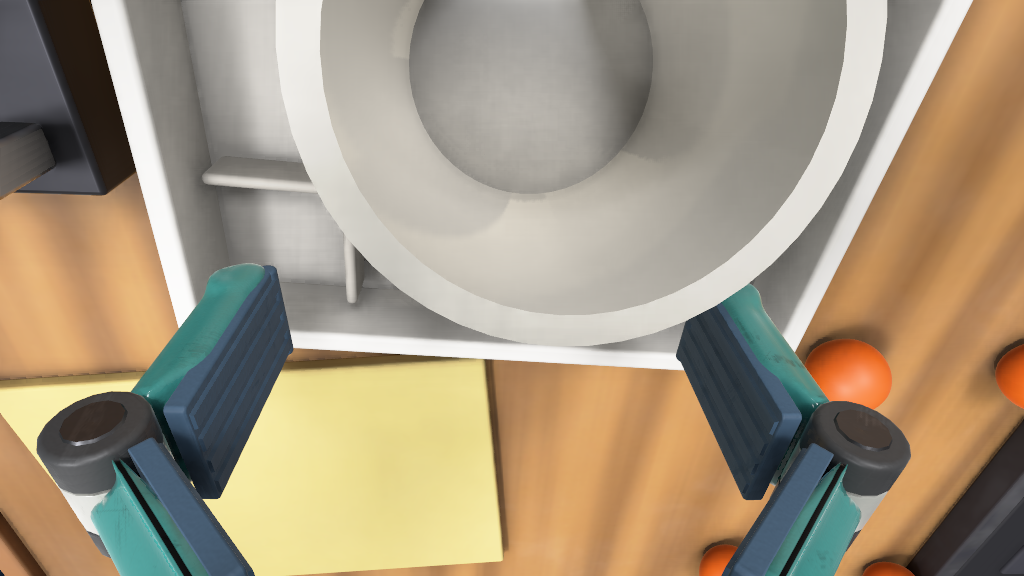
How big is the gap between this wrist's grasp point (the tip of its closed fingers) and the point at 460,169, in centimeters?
5.4

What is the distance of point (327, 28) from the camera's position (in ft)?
0.269

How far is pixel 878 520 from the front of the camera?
1.124 feet

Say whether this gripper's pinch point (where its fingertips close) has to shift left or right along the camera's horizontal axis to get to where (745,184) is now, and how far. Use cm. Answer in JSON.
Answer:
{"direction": "right", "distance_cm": 4.9}

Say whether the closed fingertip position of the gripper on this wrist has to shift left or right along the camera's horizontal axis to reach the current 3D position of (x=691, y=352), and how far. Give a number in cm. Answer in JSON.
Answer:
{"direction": "right", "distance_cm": 4.8}

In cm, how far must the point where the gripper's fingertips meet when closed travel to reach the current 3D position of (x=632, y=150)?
6.6

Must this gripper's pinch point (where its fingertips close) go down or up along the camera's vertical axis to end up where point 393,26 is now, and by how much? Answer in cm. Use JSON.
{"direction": "up", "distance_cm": 6.5}

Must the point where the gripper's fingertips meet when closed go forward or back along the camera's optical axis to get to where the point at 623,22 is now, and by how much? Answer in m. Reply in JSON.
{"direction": "forward", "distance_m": 0.021}

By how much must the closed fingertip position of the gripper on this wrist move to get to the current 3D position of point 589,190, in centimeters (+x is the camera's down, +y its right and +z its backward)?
(-3.4, 2.8, -2.6)

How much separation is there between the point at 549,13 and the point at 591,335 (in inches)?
3.99

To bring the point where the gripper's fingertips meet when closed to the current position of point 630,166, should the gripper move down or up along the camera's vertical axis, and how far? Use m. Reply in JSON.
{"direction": "up", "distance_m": 0.039}

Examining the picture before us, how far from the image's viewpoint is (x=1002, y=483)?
0.999 feet

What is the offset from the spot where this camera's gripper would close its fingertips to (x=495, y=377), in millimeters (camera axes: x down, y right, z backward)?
(36, -2, -128)

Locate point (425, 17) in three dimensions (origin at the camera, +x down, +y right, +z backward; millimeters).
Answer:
(-74, -24, -154)

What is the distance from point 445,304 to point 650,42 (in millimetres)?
110

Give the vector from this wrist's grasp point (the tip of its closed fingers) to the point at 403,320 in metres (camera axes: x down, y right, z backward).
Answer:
(0.006, -0.035, -0.071)

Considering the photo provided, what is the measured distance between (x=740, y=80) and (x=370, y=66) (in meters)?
0.075

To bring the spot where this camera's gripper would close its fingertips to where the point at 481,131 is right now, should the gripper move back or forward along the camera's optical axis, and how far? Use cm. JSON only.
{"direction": "forward", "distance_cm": 2.9}

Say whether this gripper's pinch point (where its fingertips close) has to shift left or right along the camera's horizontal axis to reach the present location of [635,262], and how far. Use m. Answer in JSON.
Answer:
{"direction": "right", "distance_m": 0.030}

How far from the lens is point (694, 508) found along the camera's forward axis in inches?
12.90
